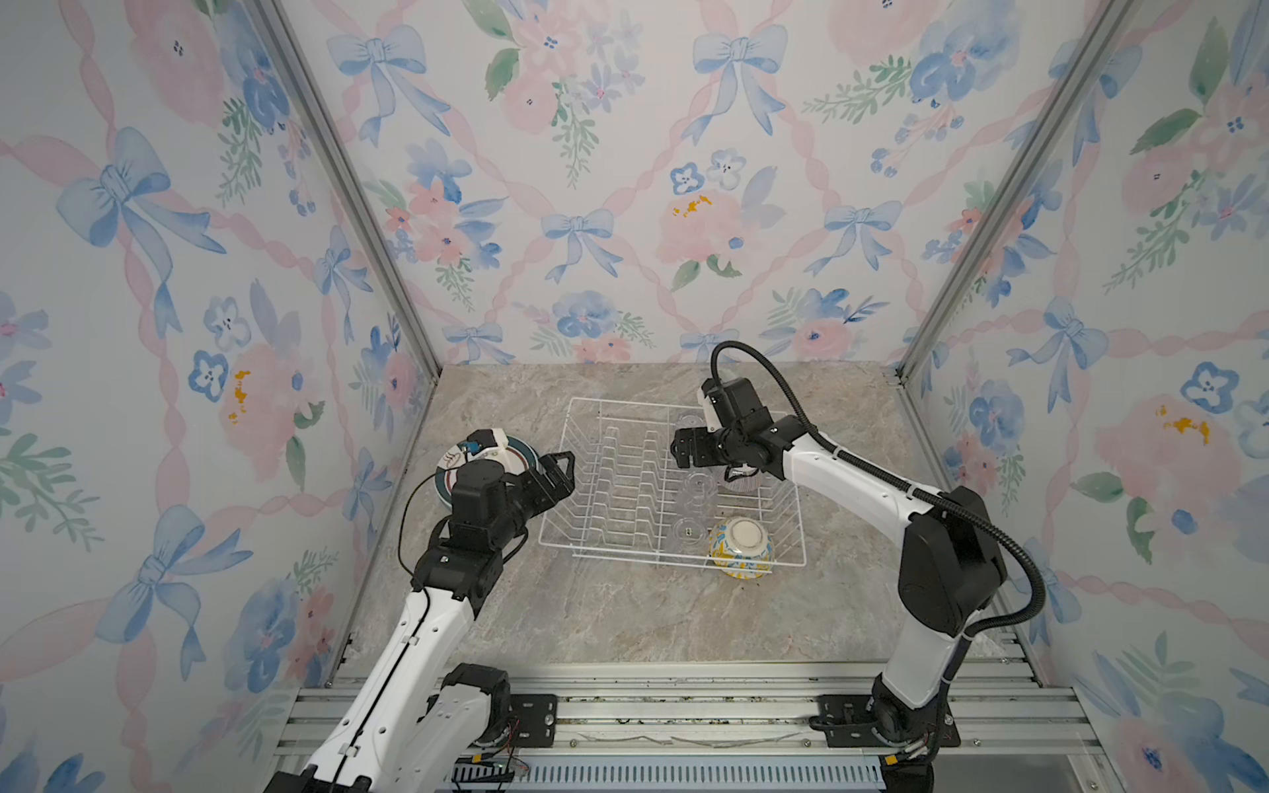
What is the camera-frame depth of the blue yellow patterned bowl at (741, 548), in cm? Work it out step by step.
Opposite edges: (741, 517), (741, 579)
Physical size ≈ 10.8 cm
Size in the image = 579 - 517 = 62 px
Focal length ≈ 490 px
Depth = focal length * physical size / size in the image = 490 * 10.8 / 62 = 85.4 cm
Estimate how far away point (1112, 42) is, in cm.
70.7
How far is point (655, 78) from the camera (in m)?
0.79
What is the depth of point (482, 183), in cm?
90.8
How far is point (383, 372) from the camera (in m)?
1.04
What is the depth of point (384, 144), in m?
0.85
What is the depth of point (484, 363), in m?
1.25
